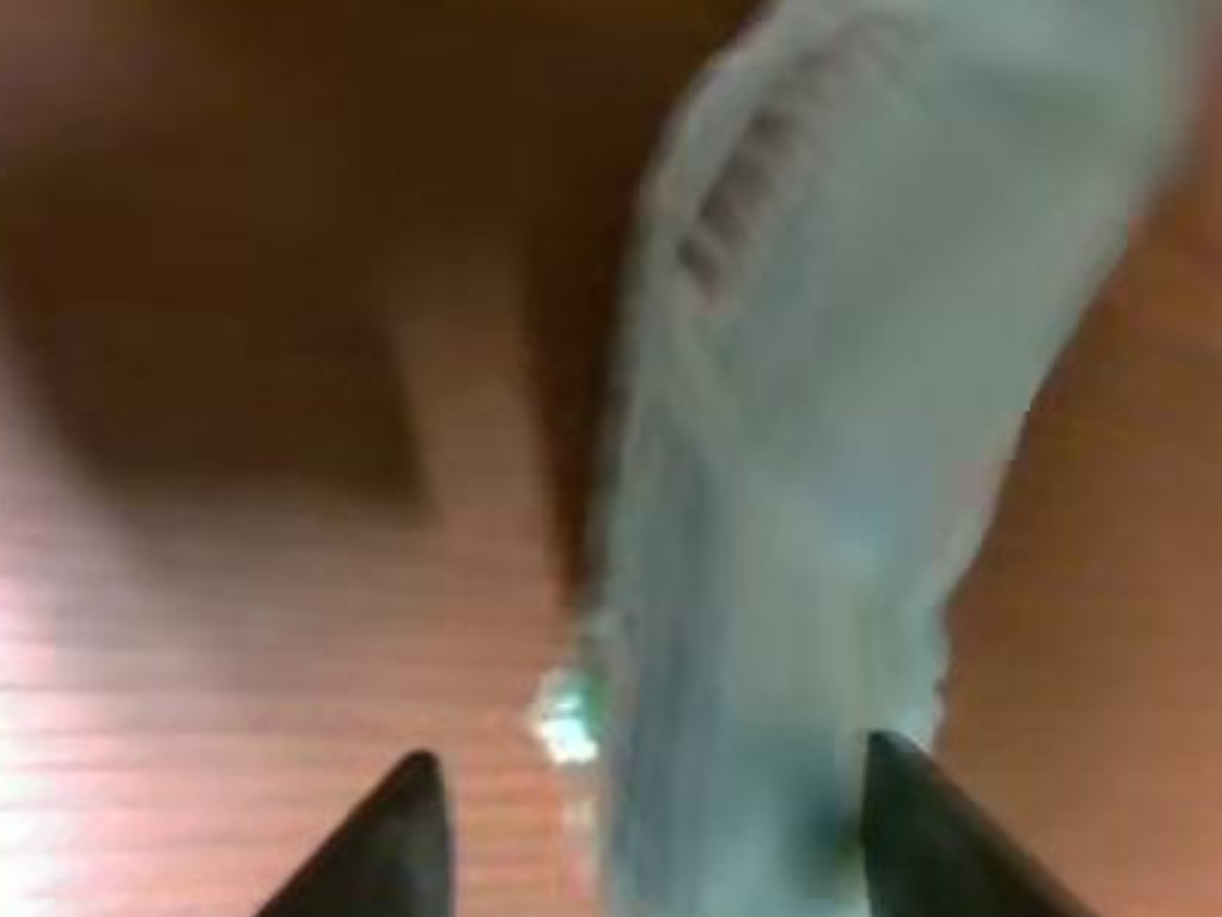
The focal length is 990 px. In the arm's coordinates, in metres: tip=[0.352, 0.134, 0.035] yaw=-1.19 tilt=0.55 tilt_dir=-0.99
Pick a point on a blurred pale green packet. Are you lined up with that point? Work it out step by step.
Blurred pale green packet: at (854, 382)
Where the gripper would land: (462, 641)
Offset right in the image ≈ 0.051 m
Offset up in the image ≈ 0.032 m
Image right, in the arm's axes = (cos(yaw), sin(yaw)) = (cos(-1.19), sin(-1.19)) = (0.372, -0.928)
Image up, in the arm's axes = (-sin(yaw), cos(yaw)) = (0.928, 0.372)
Move = offset right · image right + offset up · image up = 0.051 · (0.372, -0.928) + 0.032 · (0.928, 0.372) = (0.049, -0.035) m
Target = tip + move = (0.352, 0.134) + (0.049, -0.035) = (0.401, 0.099) m
Length of the move = √(0.049² + (-0.035)²) = 0.060 m
Lined up (within 0.02 m)? 0.060 ≥ 0.02, so no
